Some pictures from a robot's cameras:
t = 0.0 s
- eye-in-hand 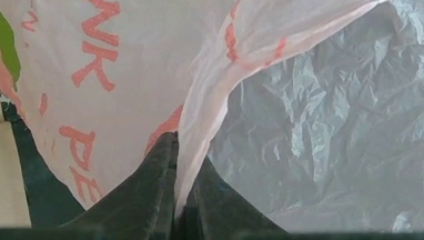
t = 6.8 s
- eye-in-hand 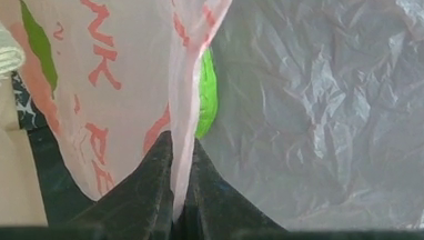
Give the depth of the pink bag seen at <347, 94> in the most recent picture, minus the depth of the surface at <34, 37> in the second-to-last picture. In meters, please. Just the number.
0.136
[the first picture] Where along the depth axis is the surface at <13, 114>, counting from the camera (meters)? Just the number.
0.374
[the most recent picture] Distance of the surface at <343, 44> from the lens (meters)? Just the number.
0.345
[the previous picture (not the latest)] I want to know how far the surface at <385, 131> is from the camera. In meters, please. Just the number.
0.316
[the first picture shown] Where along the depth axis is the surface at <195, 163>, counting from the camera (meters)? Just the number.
0.110
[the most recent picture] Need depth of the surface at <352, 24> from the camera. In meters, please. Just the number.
0.338
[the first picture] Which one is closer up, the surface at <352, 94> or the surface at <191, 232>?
surface at <191, 232>
